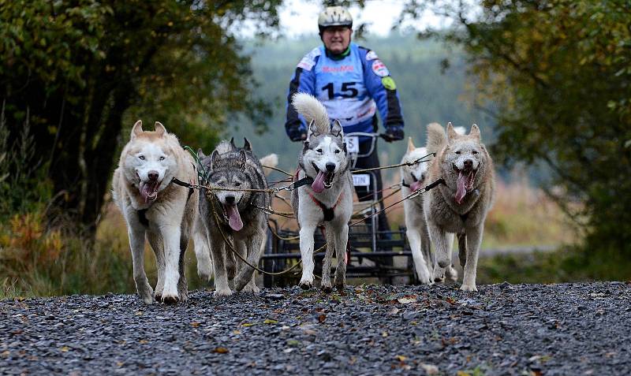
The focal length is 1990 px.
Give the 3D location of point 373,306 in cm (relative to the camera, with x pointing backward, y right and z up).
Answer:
(-1380, 40, -82)

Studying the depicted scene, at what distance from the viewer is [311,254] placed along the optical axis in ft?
51.6

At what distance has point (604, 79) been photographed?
113 ft

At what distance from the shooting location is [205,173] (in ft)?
53.9

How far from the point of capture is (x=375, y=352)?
36.2 feet

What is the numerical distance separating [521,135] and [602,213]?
2.11 meters

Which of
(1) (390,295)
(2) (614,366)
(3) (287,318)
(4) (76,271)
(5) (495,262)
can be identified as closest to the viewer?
(2) (614,366)

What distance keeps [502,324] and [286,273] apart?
7.66 m

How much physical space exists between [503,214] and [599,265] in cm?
2458

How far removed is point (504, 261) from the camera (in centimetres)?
4359

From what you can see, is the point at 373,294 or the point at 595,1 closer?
the point at 373,294

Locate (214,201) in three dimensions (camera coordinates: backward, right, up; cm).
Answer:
(-1599, -81, -11)

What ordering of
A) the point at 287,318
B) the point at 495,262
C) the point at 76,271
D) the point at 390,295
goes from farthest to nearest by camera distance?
1. the point at 495,262
2. the point at 76,271
3. the point at 390,295
4. the point at 287,318

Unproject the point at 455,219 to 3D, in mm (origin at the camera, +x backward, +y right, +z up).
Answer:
(-16906, 1188, -268)

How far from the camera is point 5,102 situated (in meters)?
23.9

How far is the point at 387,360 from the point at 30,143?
49.6 feet

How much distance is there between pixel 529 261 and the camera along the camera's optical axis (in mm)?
43750

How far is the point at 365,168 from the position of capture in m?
20.1

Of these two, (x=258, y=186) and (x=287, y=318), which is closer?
(x=287, y=318)

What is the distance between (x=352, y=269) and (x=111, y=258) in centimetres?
362

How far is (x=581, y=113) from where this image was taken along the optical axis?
3569cm

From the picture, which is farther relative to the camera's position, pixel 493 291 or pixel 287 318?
pixel 493 291

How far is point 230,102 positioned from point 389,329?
806 inches
